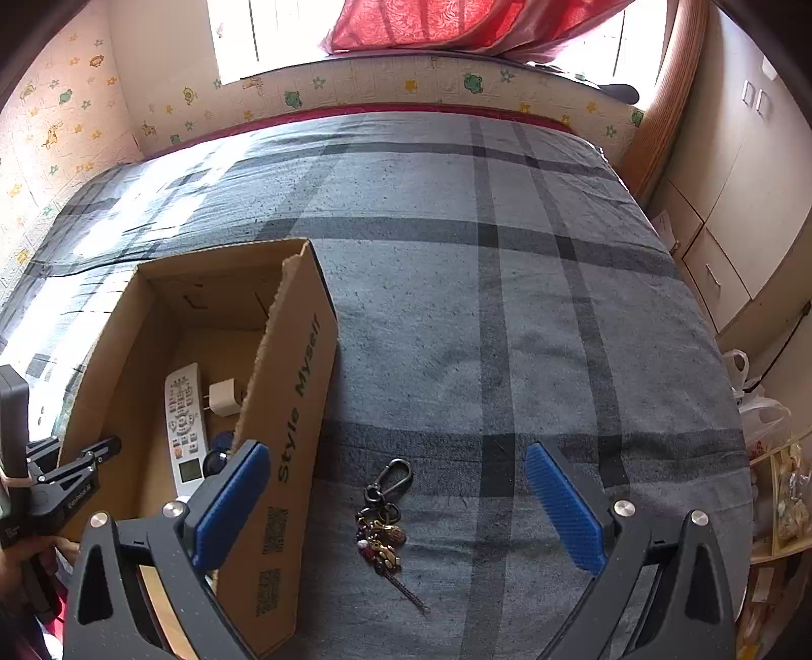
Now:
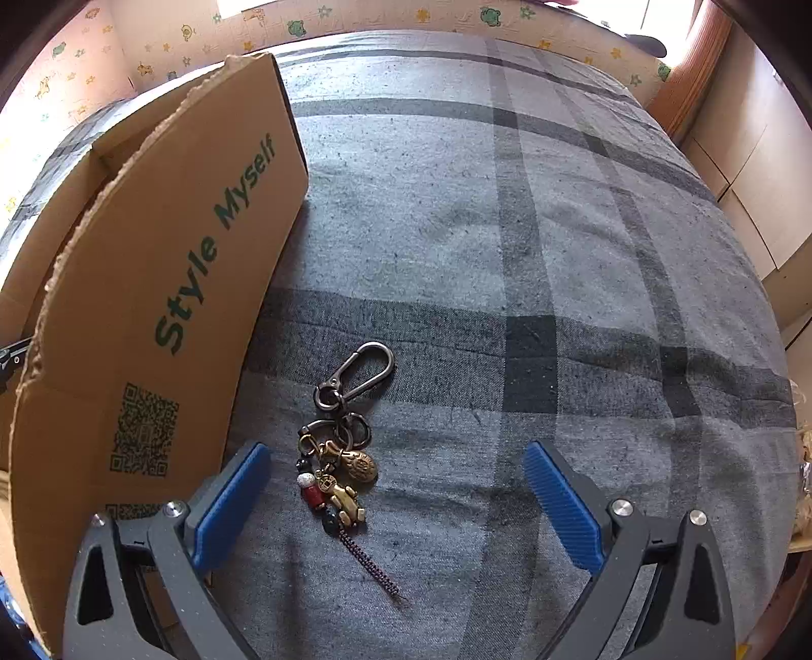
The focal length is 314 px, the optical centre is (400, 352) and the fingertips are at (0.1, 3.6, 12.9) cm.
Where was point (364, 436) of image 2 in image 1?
[396, 515]
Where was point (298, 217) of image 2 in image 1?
[334, 360]
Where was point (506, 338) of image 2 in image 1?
[482, 450]
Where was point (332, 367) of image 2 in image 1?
[373, 476]
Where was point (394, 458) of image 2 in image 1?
[415, 527]
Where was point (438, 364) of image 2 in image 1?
[439, 471]
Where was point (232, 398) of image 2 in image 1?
[308, 495]
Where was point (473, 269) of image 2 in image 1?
[461, 401]
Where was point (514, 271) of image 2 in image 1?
[489, 399]
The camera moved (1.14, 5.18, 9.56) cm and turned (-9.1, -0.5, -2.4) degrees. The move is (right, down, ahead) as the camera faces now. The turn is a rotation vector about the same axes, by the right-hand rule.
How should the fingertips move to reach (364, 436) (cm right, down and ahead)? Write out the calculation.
Same point in image 1: (396, 515)
Lens distortion: significant, but it mostly cancels in the depth
Without the rotation = (396, 515) rotated by (9.1, 0.5, 2.4) degrees = (394, 456)
Shift in x = 394 - 364 = 30 px
Pixels from centre = 394 - 400 = -6 px
Depth = (focal length × move right - pixels from centre × move ahead) / shift = (314 × 1.14 - (-6) × 9.56) / 30 = (357.96 - (-57.36)) / 30 = 415.32 / 30 = 13.8 cm
Right of the camera = (x - centre x) × depth / focal length = (364 - 400) × 13.8 / 314 = -1.6 cm
Down from the camera = (y - centre y) × depth / focal length = (436 - 352) × 13.8 / 314 = 3.7 cm
From the fingertips = (right, down, depth) - fingertips = (-1.6, 3.7, 13.8) - (0.1, 3.6, 12.9) = (-1.7, 0.1, 0.9) cm
Between the fingers? maybe
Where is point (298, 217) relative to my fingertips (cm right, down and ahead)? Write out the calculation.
Same point in image 1: (334, 360)
Lens distortion: too large to triangulate
Depth ≈ 20.0 cm
Right of the camera ≈ -7.2 cm
Down from the camera ≈ -9.6 cm
From the fingertips = (right, down, depth) - fingertips = (-7.2, -9.6, 20.0) - (0.1, 3.6, 12.9) = (-7.3, -13.2, 7.1) cm
Between the fingers? no
